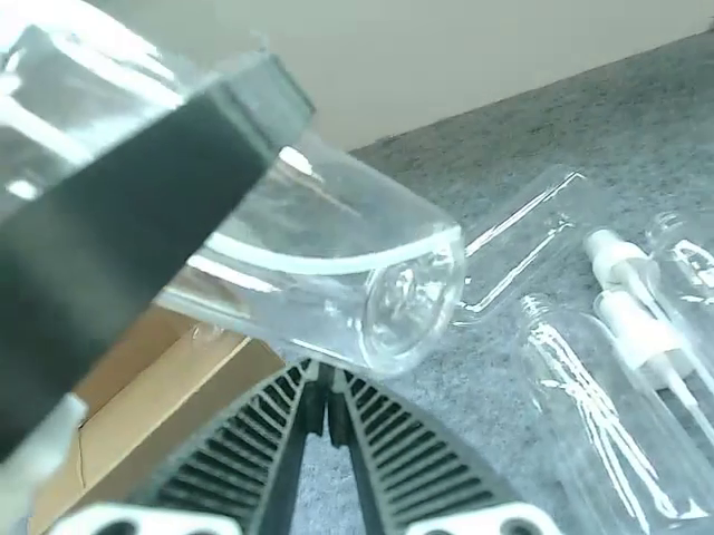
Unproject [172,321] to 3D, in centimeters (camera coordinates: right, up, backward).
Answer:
(-15.6, -4.3, -39.9)

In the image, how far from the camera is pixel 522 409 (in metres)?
0.214

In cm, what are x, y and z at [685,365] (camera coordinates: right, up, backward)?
(11.5, -3.5, -18.3)

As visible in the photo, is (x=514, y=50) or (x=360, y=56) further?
(x=360, y=56)

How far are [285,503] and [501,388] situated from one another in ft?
0.504

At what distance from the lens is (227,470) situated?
88 mm

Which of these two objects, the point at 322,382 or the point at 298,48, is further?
the point at 298,48

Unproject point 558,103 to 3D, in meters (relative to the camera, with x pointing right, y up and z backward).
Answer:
(0.139, 0.121, -0.371)

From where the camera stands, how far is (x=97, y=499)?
0.258 meters

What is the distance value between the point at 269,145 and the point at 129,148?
0.75 inches

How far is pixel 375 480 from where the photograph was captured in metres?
0.087

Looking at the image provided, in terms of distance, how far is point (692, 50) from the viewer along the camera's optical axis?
33.1cm

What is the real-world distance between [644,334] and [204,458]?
6.47 inches

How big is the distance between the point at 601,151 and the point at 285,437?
284mm

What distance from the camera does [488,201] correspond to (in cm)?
33.1

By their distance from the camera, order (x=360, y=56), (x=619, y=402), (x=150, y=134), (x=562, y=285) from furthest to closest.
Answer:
(x=360, y=56)
(x=562, y=285)
(x=619, y=402)
(x=150, y=134)

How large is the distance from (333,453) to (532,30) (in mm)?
326

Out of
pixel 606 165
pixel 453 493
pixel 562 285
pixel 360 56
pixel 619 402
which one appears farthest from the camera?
pixel 360 56

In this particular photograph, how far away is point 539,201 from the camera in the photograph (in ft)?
1.000

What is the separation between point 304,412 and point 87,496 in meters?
0.210

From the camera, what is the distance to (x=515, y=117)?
0.387m

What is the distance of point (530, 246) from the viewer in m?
0.281

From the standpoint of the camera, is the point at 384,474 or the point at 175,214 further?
the point at 384,474
